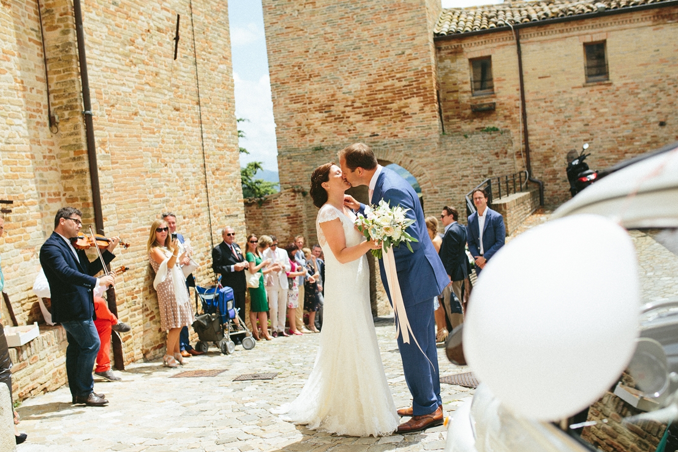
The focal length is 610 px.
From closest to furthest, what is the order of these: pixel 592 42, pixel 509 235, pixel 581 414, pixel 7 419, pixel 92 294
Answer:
pixel 581 414, pixel 7 419, pixel 92 294, pixel 509 235, pixel 592 42

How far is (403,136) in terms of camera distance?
21.5 metres

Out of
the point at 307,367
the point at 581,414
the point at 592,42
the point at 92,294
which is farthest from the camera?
the point at 592,42

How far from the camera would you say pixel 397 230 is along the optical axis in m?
4.66

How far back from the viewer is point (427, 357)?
488 cm

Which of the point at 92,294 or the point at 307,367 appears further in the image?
the point at 307,367

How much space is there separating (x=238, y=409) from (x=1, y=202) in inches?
155

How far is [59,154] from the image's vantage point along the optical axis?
8.71 metres

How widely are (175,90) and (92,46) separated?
2.31 meters

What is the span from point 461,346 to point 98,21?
28.0ft

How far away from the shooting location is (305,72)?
72.6 ft

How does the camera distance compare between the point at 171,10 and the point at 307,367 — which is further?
the point at 171,10

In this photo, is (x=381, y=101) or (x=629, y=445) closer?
(x=629, y=445)

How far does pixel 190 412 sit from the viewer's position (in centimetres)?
620

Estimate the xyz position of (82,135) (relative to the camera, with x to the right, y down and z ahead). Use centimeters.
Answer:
(-366, -130, 869)

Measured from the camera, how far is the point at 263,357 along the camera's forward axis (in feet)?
31.1

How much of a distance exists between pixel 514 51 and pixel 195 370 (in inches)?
682

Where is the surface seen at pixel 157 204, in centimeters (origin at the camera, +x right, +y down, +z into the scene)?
(-310, -36, 1038)

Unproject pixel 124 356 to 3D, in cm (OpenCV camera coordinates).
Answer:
(-320, 194, 911)

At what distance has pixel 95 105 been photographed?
8964 millimetres

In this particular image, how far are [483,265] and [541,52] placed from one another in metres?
15.0

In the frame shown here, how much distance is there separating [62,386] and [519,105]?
718 inches

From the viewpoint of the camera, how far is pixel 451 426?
271cm
